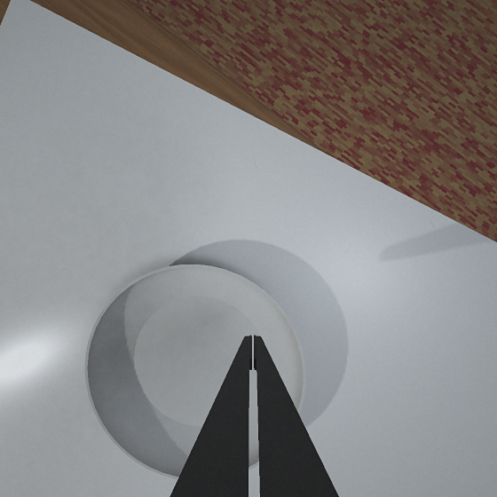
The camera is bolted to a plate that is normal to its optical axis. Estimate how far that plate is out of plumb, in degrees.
86
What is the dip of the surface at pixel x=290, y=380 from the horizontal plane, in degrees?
33
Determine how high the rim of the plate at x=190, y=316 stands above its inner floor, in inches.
0.6
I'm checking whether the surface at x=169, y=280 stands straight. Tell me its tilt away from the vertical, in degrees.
59
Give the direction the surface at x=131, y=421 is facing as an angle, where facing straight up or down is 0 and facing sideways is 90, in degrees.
29
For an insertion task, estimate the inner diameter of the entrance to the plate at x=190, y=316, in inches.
5.3
